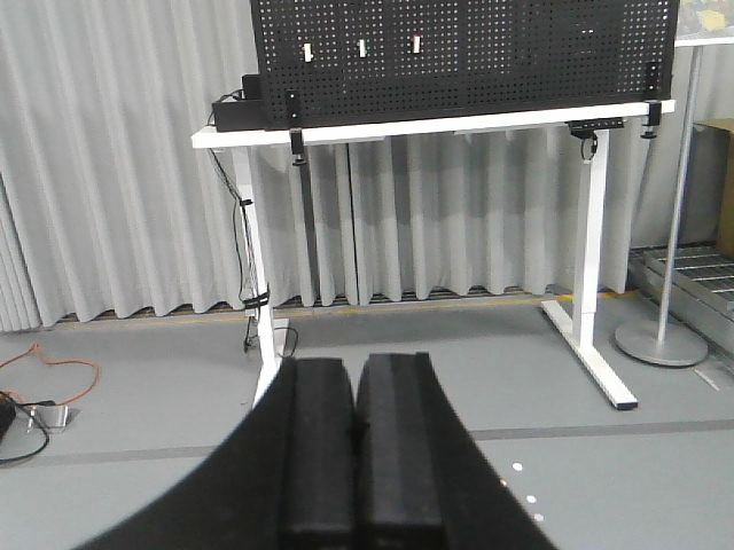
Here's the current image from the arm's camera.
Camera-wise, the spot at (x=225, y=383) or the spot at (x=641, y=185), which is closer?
spot at (x=225, y=383)

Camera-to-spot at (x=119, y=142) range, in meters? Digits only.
2.10

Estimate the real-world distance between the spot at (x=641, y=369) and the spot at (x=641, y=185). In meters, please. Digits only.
0.86

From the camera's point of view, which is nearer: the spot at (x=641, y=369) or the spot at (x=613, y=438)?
spot at (x=613, y=438)

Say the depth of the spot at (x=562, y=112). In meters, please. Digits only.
1.37

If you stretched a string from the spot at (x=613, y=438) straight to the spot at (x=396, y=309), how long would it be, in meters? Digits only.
0.98

